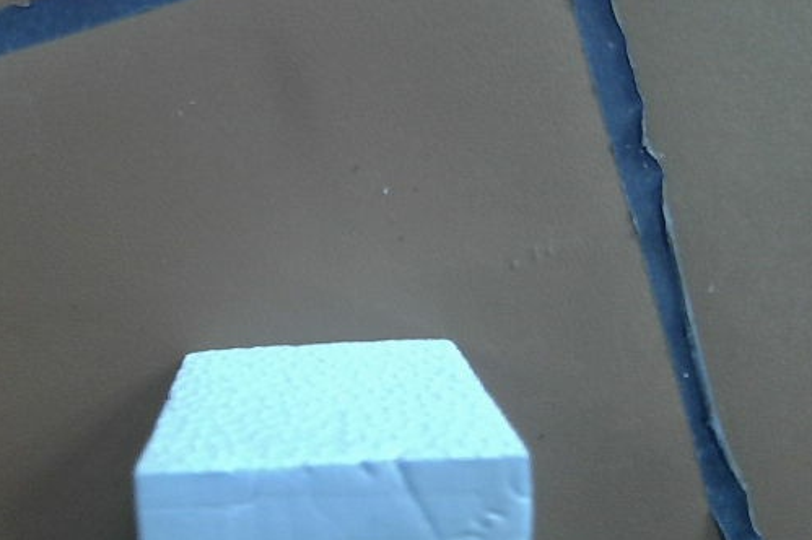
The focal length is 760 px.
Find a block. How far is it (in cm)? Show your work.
Position in the image: (329, 449)
Edges: (145, 449), (526, 449)
Apparent size = 526 - 145 = 381 px
Actual size ≈ 5.7 cm
Distance from the camera = focal length × actual size / apparent size = 760 × 5.7 / 381 = 11.4 cm
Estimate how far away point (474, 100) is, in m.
0.166
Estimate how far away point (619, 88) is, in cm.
16.5
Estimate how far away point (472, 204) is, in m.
0.168
